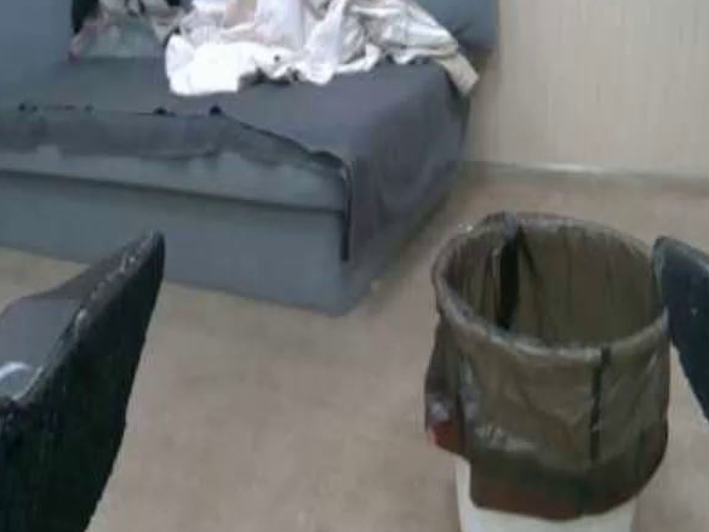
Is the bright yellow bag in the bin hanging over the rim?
Yes, but the bag is dark, not yellow.
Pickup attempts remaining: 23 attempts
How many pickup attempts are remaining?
There are 23 pickup attempts remaining.
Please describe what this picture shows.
The picture shows a room in which a lined bin stands on the floor near a sofa or bed with a pile of crumpled fabric on it, with parts of a gripper visible at the edges.
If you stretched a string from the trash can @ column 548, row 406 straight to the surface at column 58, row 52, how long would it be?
184 cm.
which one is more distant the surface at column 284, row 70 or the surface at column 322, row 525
The surface at column 284, row 70.
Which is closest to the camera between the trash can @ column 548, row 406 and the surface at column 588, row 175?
The trash can @ column 548, row 406.
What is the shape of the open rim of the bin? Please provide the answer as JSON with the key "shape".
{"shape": "round"}
